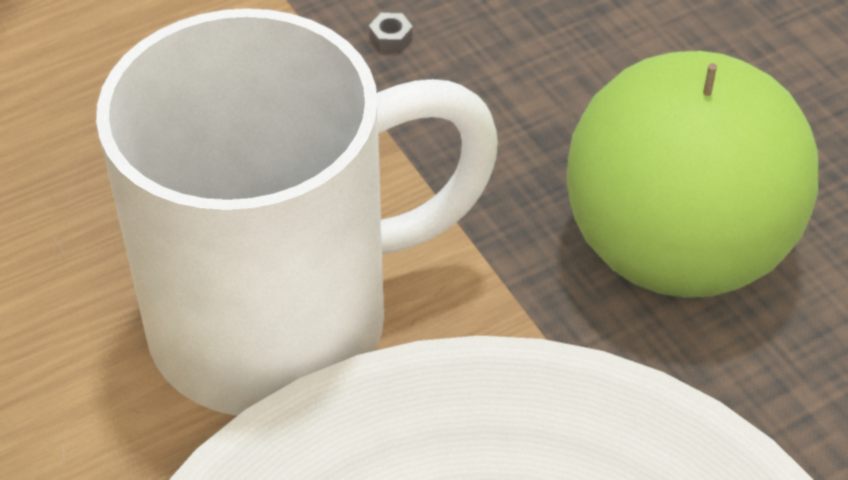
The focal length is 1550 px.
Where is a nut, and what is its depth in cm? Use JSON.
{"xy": [387, 26], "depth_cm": 53.9}
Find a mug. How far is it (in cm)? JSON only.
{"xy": [285, 252], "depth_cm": 38.6}
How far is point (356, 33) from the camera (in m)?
0.541
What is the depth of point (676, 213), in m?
0.422
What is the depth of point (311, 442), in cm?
41.7
